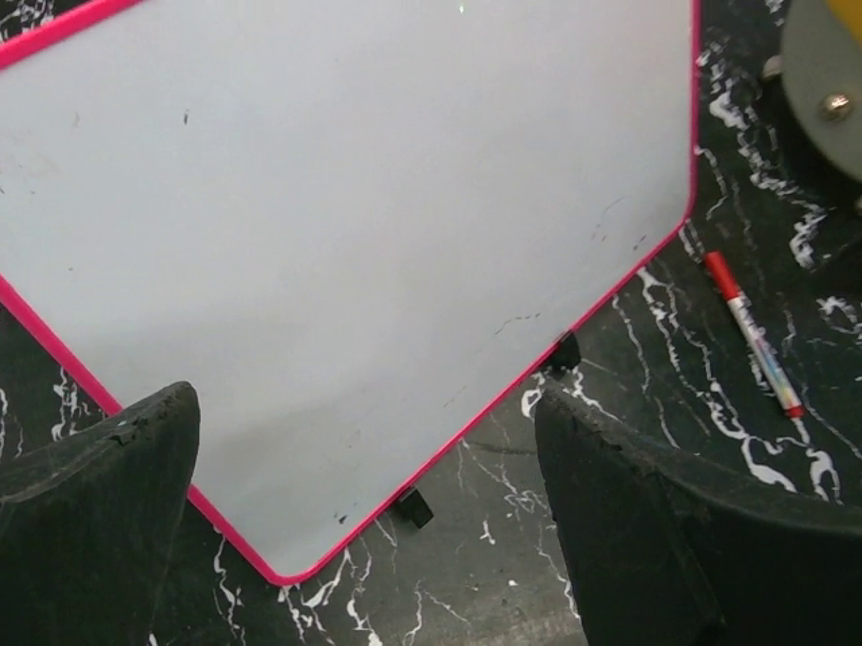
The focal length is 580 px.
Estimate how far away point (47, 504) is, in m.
0.082
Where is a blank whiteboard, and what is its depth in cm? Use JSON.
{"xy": [299, 205], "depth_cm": 24.7}
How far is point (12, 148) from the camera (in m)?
0.181
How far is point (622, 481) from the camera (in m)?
0.096
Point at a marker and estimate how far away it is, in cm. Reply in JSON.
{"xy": [715, 263], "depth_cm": 47.2}
